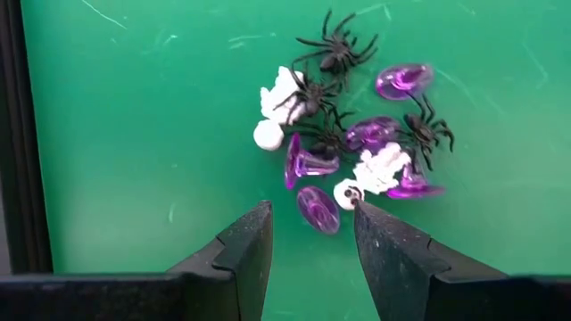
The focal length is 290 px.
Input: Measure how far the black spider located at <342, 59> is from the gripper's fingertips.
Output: Around 6.8cm, I'd say.
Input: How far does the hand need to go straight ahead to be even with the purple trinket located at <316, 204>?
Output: 1.7cm or so.
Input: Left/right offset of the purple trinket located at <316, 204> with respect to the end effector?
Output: About 0.2cm right, I think.
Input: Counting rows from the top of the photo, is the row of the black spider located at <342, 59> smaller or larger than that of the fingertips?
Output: The row number is smaller for the black spider located at <342, 59>.
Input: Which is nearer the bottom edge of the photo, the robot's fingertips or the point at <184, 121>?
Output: The robot's fingertips are closer to the bottom edge than the point at <184, 121>.
